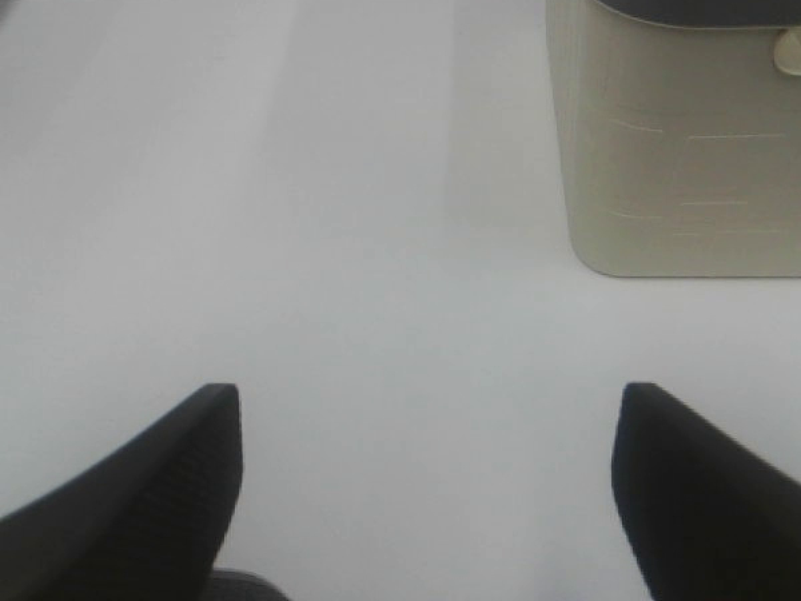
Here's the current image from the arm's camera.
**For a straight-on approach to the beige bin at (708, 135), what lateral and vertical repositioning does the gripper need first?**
5.8 inches to the right and 0.3 inches up in the gripper's own frame.

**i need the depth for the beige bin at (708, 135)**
About 13.3 inches.

